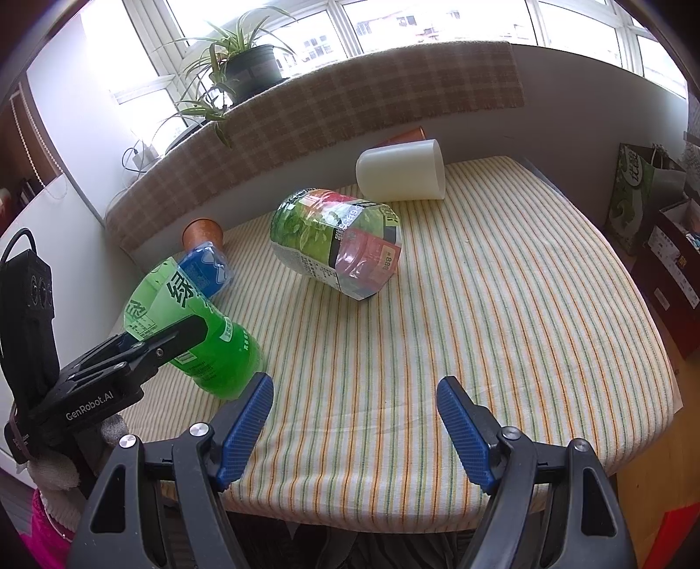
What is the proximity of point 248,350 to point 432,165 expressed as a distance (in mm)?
252

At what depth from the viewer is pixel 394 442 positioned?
6.05 inches

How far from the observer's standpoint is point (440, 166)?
278 mm

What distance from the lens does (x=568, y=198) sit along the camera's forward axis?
0.406 m

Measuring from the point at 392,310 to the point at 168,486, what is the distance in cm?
26.7

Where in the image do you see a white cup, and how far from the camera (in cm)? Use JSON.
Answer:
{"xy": [400, 175], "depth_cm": 26.9}

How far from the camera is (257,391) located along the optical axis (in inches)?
3.84

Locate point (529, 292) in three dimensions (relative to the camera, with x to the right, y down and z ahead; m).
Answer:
(0.144, -0.009, 0.183)

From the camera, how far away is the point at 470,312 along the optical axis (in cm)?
19.3

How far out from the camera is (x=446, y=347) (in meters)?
0.183

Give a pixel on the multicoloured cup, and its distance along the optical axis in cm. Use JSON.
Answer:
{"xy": [337, 245], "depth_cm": 18.3}

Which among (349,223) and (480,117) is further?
(480,117)

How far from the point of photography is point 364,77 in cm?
29.2

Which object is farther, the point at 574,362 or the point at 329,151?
the point at 329,151

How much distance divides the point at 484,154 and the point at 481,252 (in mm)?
279

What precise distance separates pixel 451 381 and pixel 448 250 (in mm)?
167

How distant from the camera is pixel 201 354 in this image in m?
0.170

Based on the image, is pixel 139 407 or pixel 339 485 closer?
pixel 339 485

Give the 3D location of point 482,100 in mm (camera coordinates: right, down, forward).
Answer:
(207, -321, 297)
